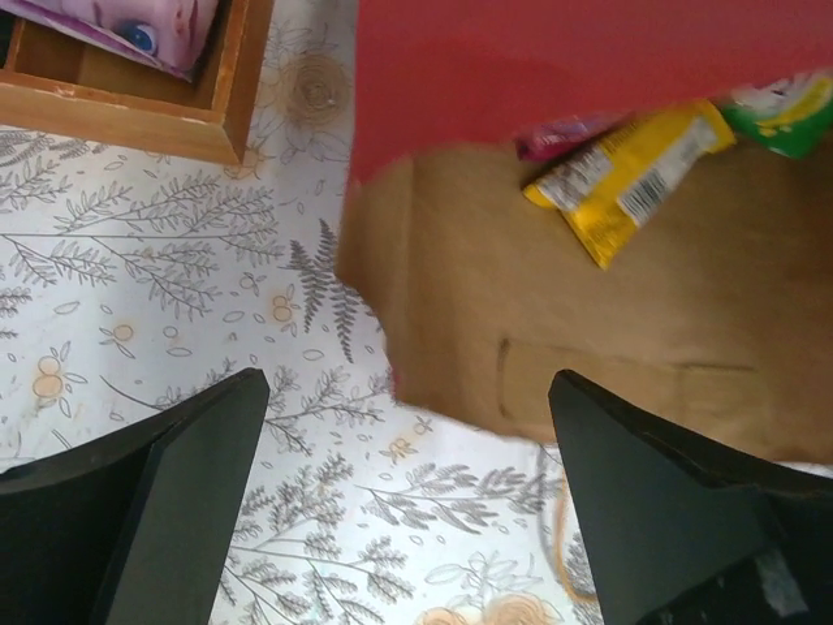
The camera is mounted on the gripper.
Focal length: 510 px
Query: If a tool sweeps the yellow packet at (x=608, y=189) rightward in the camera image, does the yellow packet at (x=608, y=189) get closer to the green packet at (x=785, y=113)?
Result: yes
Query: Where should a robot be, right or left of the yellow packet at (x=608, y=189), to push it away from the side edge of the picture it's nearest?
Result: right
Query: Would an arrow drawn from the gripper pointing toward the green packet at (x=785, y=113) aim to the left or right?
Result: right
